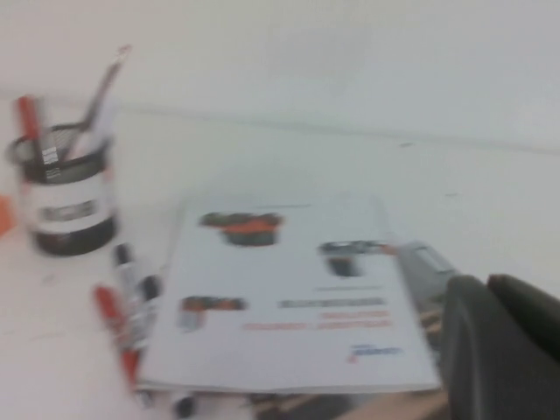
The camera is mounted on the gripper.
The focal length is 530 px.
Input: Please tell me the depth of the brochure at pixel <289, 289> as seen from the camera. No need to be exact. Use a full sentence.
Output: The camera sees the brochure at pixel <289, 289> at a depth of 49 cm.
Input: Please tell me the depth of point <199, 131> as seen from the camera. No need to be exact. Use a full sentence.
Output: The camera sees point <199, 131> at a depth of 80 cm.
Input: Please tell me the depth of point <225, 397> as seen from the camera. No need to be exact. Use a full sentence.
Output: The camera sees point <225, 397> at a depth of 39 cm.
Input: Please tell me the depth of point <389, 362> as seen from the camera. No need to be exact. Use a full sentence.
Output: The camera sees point <389, 362> at a depth of 41 cm.
Input: Please tell me the depth of point <117, 21> as seen from the camera. No need to be exact. Use a full sentence.
Output: The camera sees point <117, 21> at a depth of 80 cm.
Input: Please tell me the depth of point <482, 239> as seen from the camera. No need to be exact. Use a full sentence.
Output: The camera sees point <482, 239> at a depth of 57 cm.
Input: Tell me how far into the scene point <38, 87> sits, measured from the camera. No need to be exact. Use a full sentence.
Output: Seen from the camera, point <38, 87> lies at a depth of 89 cm.
